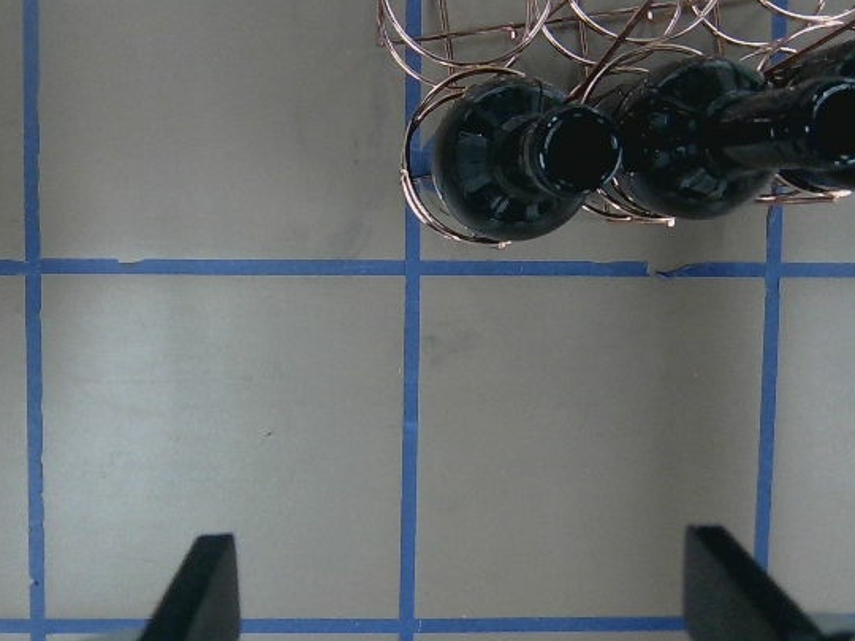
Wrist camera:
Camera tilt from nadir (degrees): 8°
